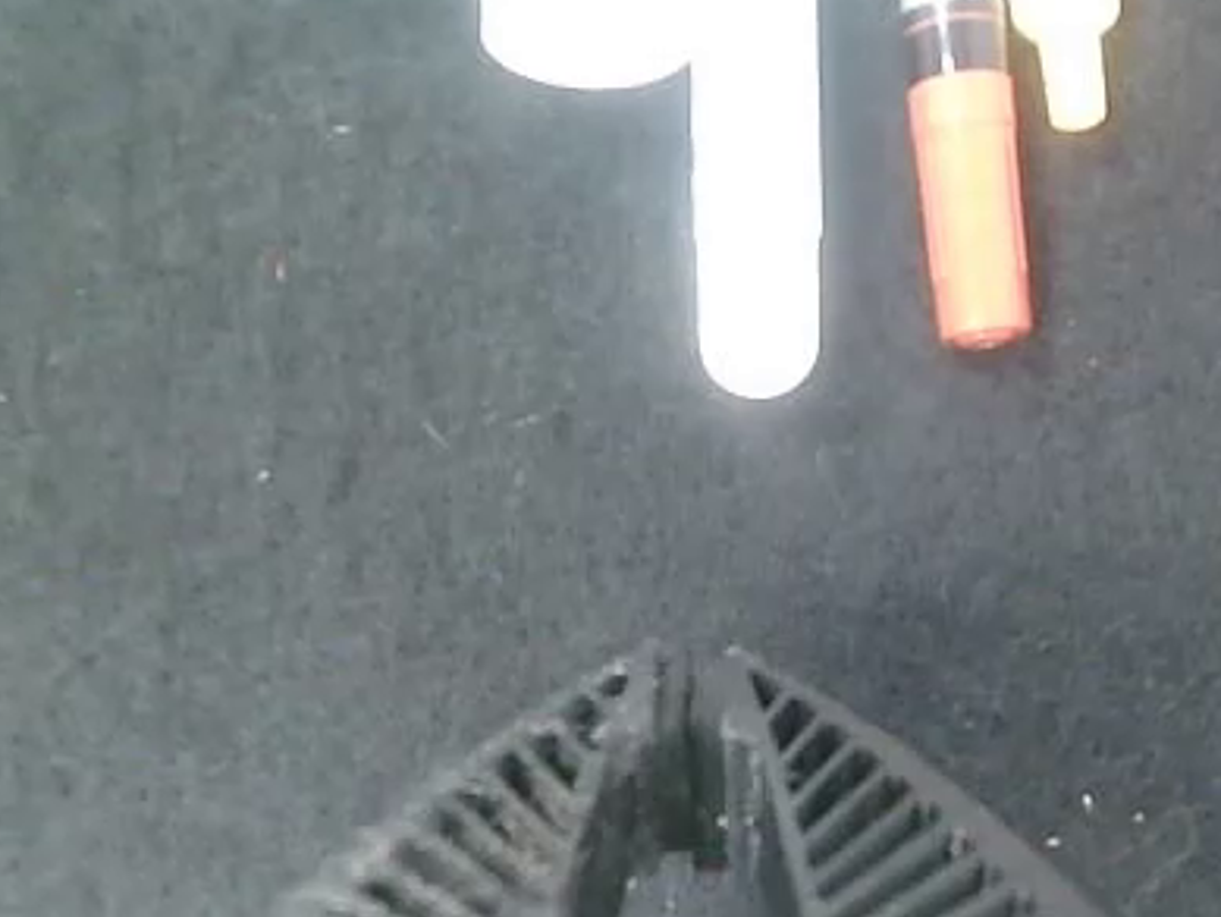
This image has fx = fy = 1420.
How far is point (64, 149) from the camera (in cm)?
14.4
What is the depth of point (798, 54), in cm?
13.0
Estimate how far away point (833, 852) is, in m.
0.10
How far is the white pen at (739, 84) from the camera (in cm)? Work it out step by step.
Real size ≈ 1.1 cm
Edges: (692, 84), (817, 84)
Size in pixels = 817 - 692 = 125 px
Depth = focal length · real size / size in pixels = 1420 · 1.1 / 125 = 12.5 cm
